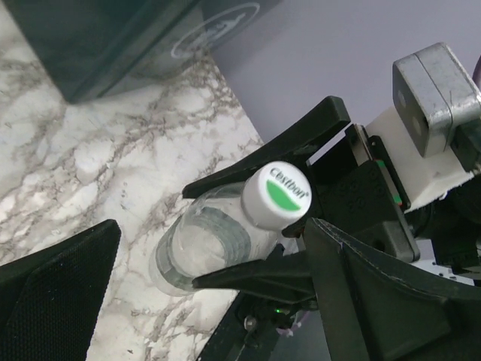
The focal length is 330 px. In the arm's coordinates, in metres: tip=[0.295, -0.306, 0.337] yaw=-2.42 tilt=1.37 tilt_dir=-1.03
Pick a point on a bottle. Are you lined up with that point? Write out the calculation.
Bottle: at (222, 235)
Going straight down, the gripper lands at: (27, 287)
Gap right in the image ≈ 0.031 m
Gap up in the image ≈ 0.007 m
Image right, in the arm's axes = (cos(yaw), sin(yaw)) = (cos(-2.42), sin(-2.42)) = (-0.751, -0.661)
Image up, in the arm's axes = (-sin(yaw), cos(yaw)) = (0.661, -0.751)
Move = gap right × image right + gap up × image up = 0.031 × (-0.751, -0.661) + 0.007 × (0.661, -0.751) = (-0.019, -0.026) m
New position = tip + move = (0.295, -0.306) + (-0.019, -0.026) = (0.276, -0.332) m
Length of the move = √((-0.019)² + (-0.026)²) = 0.032 m
Lined up (within 0.02 m)? 0.032 ≥ 0.02, so no
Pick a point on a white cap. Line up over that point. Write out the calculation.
White cap: at (278, 192)
Going straight down, the gripper lands at: (27, 287)
Gap right in the image ≈ 0.026 m
Gap up in the image ≈ 0.018 m
Image right, in the arm's axes = (cos(yaw), sin(yaw)) = (cos(-2.42), sin(-2.42)) = (-0.751, -0.661)
Image up, in the arm's axes = (-sin(yaw), cos(yaw)) = (0.661, -0.751)
Move = gap right × image right + gap up × image up = 0.026 × (-0.751, -0.661) + 0.018 × (0.661, -0.751) = (-0.008, -0.031) m
New position = tip + move = (0.295, -0.306) + (-0.008, -0.031) = (0.287, -0.337) m
Length of the move = √((-0.008)² + (-0.031)²) = 0.032 m
Lined up before moving (within 0.02 m)? 0.032 ≥ 0.02, so no
